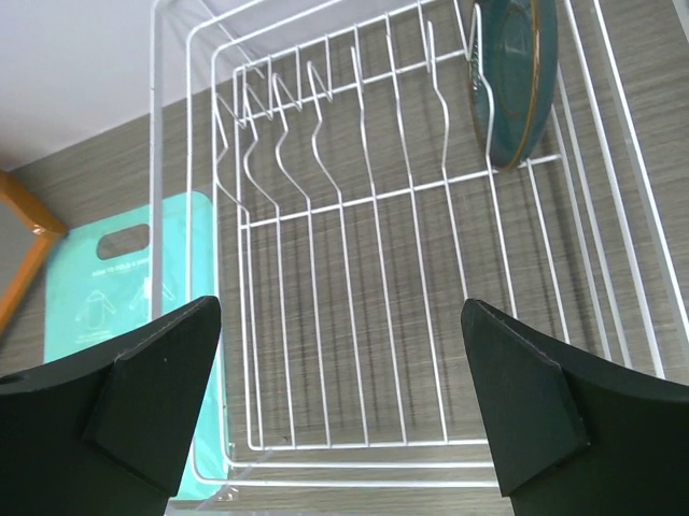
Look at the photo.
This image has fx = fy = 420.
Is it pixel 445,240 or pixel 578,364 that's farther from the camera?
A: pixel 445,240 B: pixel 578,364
A
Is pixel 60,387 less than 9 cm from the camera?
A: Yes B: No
A
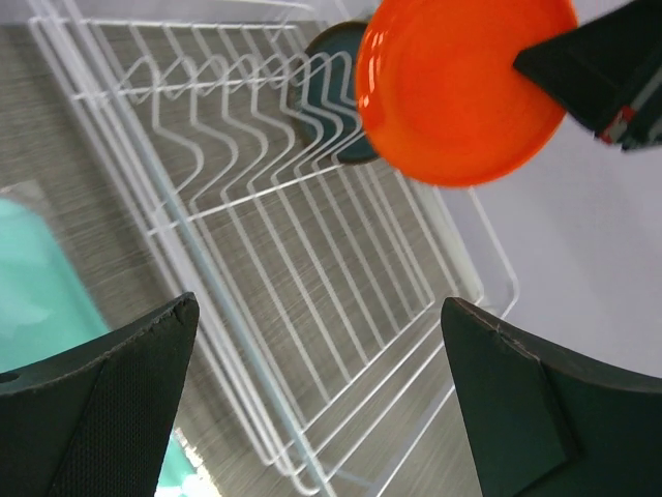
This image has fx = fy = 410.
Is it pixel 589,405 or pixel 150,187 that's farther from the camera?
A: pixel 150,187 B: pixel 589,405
A
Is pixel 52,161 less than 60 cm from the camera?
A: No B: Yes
B
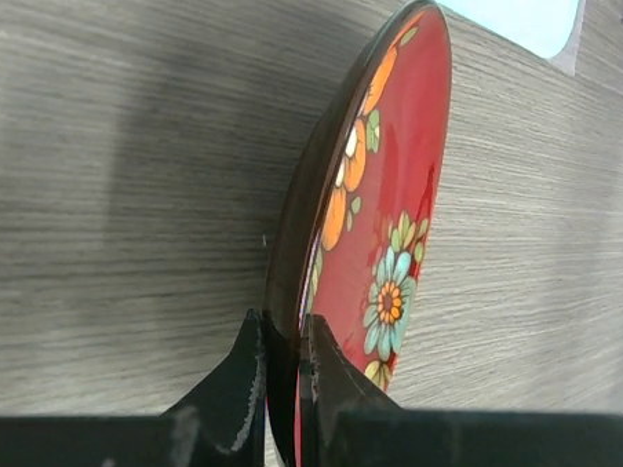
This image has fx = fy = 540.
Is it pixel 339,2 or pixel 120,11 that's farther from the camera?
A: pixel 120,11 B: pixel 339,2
B
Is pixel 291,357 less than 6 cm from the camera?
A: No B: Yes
A
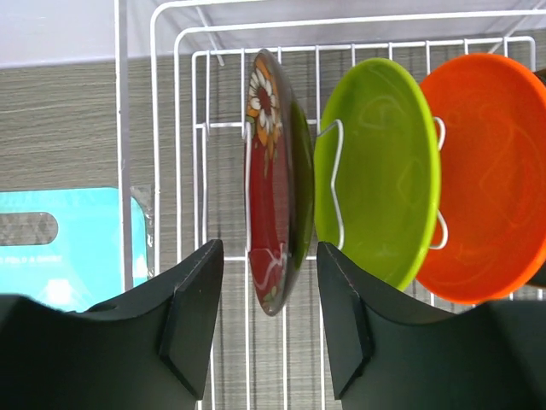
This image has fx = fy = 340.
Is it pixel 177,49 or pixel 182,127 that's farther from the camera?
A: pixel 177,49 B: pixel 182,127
B
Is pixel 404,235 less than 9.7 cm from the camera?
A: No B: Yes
A
